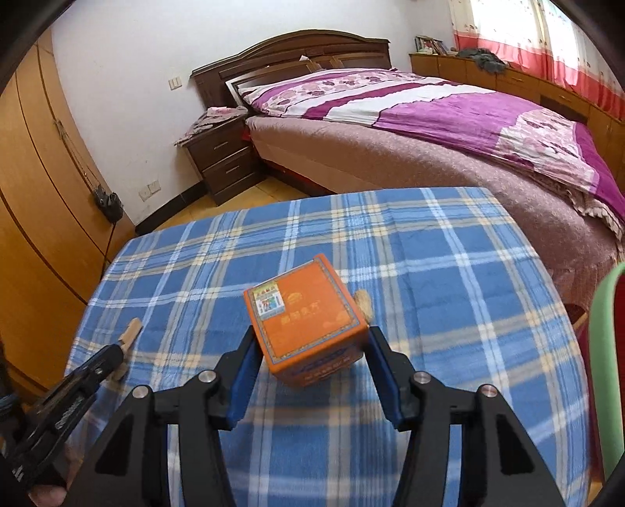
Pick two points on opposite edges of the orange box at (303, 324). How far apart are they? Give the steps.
Real span ≈ 4.3 cm
Opposite edges: (260, 346), (354, 300)
Span in pixels = √((354 - 260)² + (346 - 300)²) = 105 px
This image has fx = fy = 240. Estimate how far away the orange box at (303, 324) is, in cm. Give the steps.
Distance = focal length · real span / span in pixels = 240 · 4.3 / 105 = 9.8 cm
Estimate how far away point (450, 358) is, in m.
0.127
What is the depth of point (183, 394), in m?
0.061
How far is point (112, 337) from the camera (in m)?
0.196
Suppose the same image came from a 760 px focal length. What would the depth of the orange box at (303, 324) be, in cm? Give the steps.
Distance = focal length · real span / span in pixels = 760 · 4.3 / 105 = 31.1 cm
